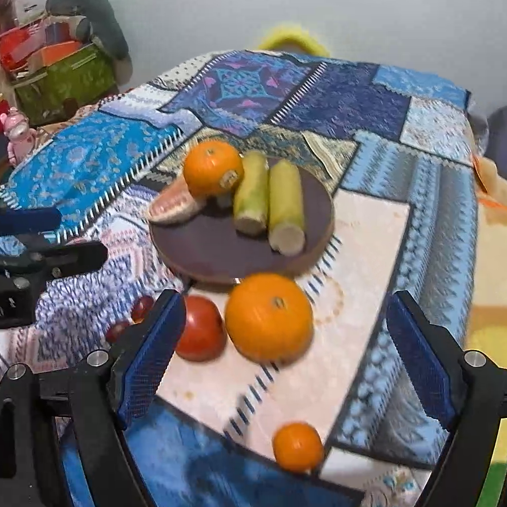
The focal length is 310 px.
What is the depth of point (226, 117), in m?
0.492
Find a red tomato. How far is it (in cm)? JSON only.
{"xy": [202, 341], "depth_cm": 20.7}
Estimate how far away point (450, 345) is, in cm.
7.4
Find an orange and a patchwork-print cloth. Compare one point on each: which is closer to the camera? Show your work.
Orange: pixel (269, 314), depth ≈ 20.6 cm
Patchwork-print cloth: pixel (389, 148), depth ≈ 43.7 cm
Depths: 20.6 < 43.7
Closer: orange
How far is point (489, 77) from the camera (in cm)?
108.9
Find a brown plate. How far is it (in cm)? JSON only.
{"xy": [205, 248], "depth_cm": 29.8}
